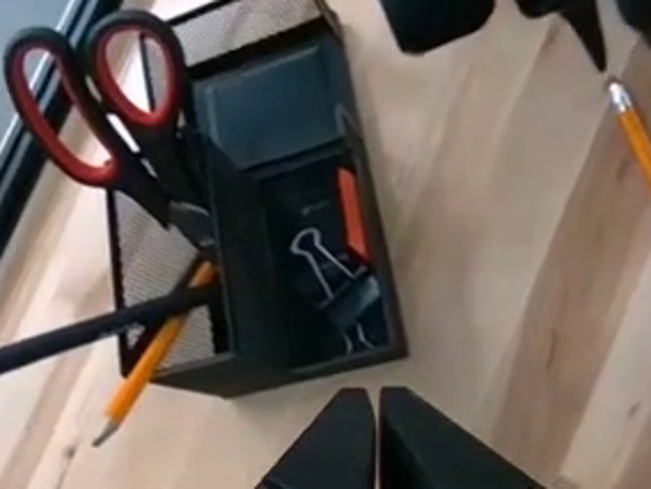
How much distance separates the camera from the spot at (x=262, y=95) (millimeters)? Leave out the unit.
440
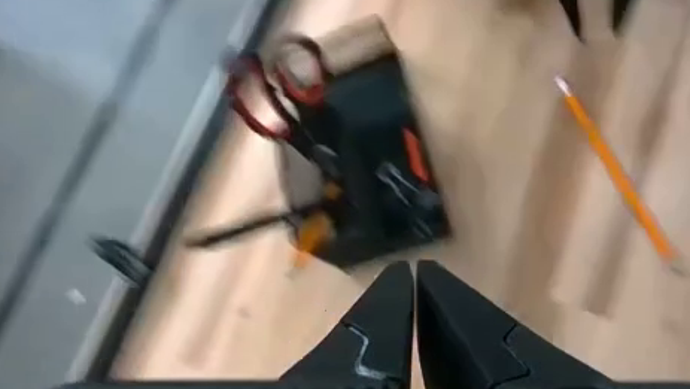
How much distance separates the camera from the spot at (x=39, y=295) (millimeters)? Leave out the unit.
1706
